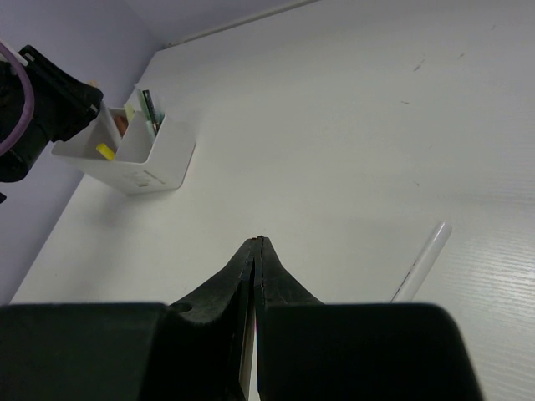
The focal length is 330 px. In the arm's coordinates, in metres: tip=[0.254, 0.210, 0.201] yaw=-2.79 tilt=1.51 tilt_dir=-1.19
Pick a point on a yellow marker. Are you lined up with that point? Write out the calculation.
Yellow marker: at (110, 154)
Spot straight below the gripper: (373, 332)
Offset right in the picture ~ -0.300 m
Offset up in the picture ~ 0.266 m
Picture right, in the arm's axes = (cos(yaw), sin(yaw)) = (cos(-2.79), sin(-2.79)) = (-0.939, -0.344)
Picture up, in the arm's axes = (-sin(yaw), cos(yaw)) = (0.344, -0.939)
Move = offset right * picture right + offset up * picture up = -0.300 * (-0.939, -0.344) + 0.266 * (0.344, -0.939) = (0.373, -0.147) m
Goal = tip + move = (0.254, 0.210) + (0.373, -0.147) = (0.627, 0.063) m
Distance to move = sqrt(0.373**2 + (-0.147)**2) = 0.401 m
Lined up (within 0.02 m)? 0.401 >= 0.02, so no
